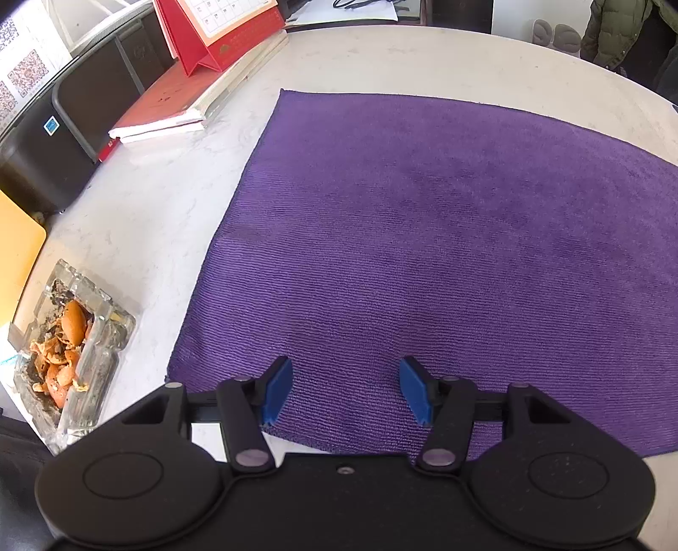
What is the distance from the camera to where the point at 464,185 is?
0.693 feet

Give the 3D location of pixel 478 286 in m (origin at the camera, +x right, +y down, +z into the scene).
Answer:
(0.079, -0.003, 0.178)

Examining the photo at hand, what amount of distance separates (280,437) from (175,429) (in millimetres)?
104

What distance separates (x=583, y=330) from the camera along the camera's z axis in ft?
0.512

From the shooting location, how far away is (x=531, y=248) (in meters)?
0.183

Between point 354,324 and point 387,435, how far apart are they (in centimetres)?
6.5

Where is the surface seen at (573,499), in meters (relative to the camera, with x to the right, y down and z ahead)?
(0.043, 0.040, 0.038)

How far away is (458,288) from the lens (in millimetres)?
179

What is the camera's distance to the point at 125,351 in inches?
7.86

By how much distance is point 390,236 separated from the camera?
201mm

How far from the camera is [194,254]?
0.226 metres

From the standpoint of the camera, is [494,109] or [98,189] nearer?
[494,109]

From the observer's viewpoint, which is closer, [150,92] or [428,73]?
[428,73]

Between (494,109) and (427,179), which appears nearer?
(427,179)

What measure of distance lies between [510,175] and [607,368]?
15.9 centimetres

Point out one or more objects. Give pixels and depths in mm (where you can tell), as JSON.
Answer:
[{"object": "desk calendar", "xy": [220, 33], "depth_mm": 284}, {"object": "glass ashtray", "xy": [68, 352]}, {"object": "purple towel", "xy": [423, 233], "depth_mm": 199}, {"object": "pale table", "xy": [140, 203], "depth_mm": 270}]

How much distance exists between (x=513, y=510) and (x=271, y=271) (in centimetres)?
18.8

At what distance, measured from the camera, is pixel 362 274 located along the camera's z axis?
0.631 feet
